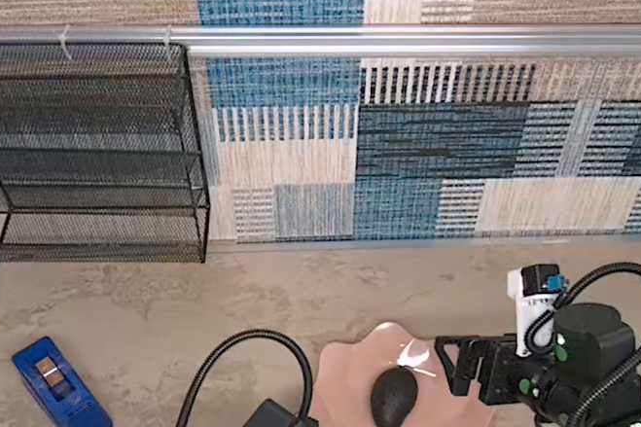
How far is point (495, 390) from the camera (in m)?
0.754
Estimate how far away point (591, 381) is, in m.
0.646
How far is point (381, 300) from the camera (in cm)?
117.4
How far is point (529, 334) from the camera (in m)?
0.738
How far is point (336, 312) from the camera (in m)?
1.152
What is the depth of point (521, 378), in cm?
73.7
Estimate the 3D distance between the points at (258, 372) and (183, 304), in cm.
18.4
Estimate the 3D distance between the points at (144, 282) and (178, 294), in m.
0.065
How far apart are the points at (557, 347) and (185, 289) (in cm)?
66.9
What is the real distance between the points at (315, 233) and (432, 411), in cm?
40.2
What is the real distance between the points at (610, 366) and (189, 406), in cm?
39.9
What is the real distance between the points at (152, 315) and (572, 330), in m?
0.695
